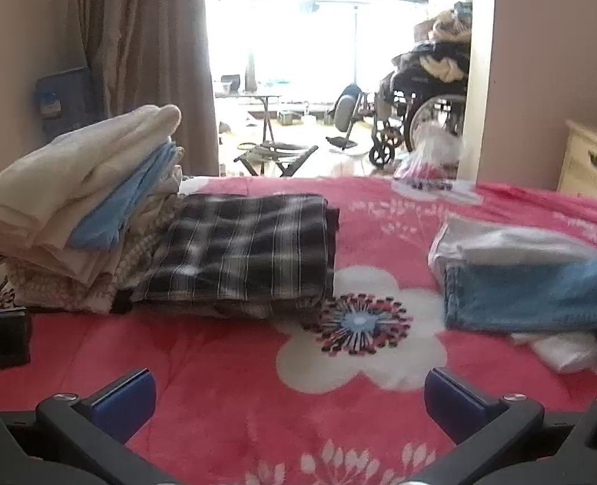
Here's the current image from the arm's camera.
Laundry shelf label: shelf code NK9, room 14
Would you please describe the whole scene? Folded clothes and fabrics are set out on a bed with a pinkish-red, flower-patterned cover, with two gripper fingers in the foreground. Behind the bed, a curtain hangs beside an opening into a brightly lit area. Various things are stored there, some of them piled up.
Quick one: the wheelchair at pixel (420, 110) nearer the lens than the red flowered bed at pixel (239, 393)? No
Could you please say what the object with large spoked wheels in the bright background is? A wheelchair
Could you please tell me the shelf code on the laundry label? The shelf code is NK9.
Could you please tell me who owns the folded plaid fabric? I can't tell from the photo who owns it.
depth from camera for the folded black-and-white plaid garment at pixel (245, 251)
Measure in m. About 0.491 m
